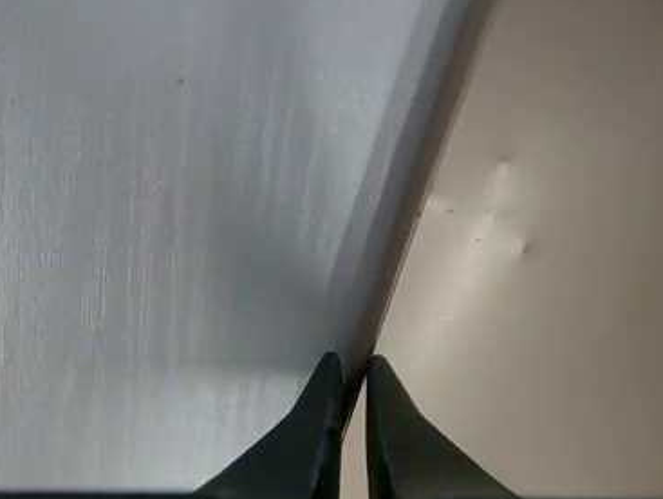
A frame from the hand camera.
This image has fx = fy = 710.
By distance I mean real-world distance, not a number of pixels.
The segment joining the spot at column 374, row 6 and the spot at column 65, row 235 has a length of 2.7 inches.
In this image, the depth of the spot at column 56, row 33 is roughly 4.7 inches.
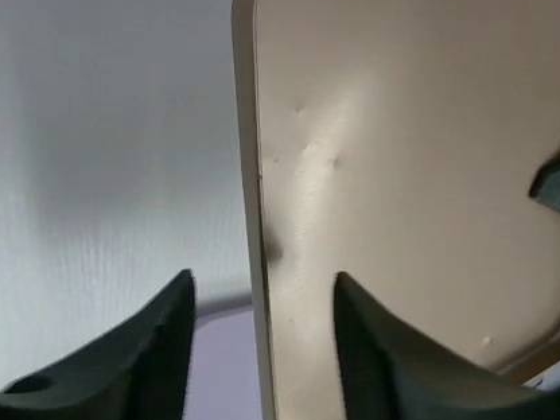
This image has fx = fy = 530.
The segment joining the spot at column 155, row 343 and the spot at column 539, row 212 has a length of 7.4 inches.
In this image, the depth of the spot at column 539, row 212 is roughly 8.8 inches.
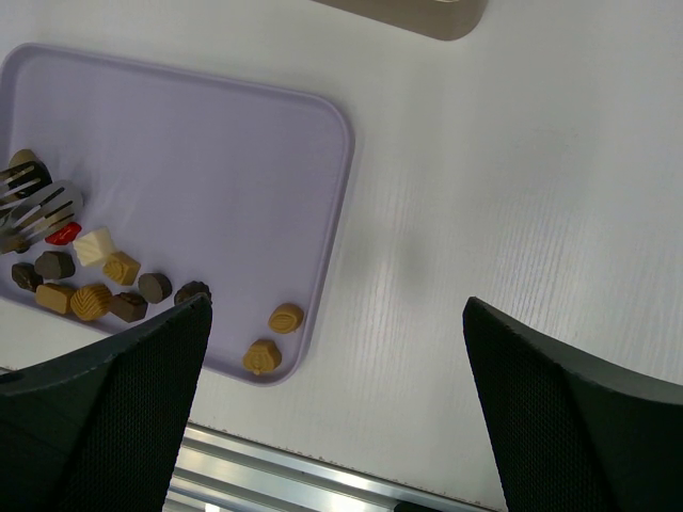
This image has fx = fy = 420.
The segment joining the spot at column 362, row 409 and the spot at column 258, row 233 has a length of 6.1 inches.
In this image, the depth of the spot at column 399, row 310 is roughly 11.9 inches.
